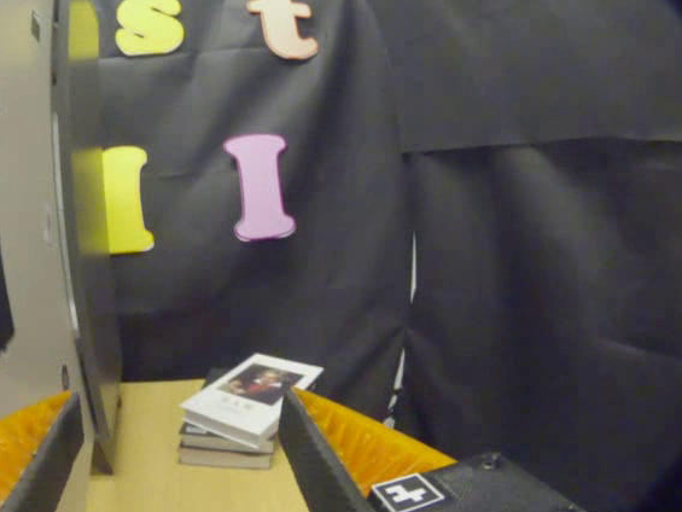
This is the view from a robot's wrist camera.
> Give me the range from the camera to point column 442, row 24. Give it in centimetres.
75.1 centimetres
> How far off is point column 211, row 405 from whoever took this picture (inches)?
19.6 inches
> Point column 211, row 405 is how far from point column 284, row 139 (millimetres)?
629 millimetres
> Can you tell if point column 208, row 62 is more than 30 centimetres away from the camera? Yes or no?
yes
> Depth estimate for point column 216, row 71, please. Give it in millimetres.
757 millimetres
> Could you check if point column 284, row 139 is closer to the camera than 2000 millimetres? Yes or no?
yes
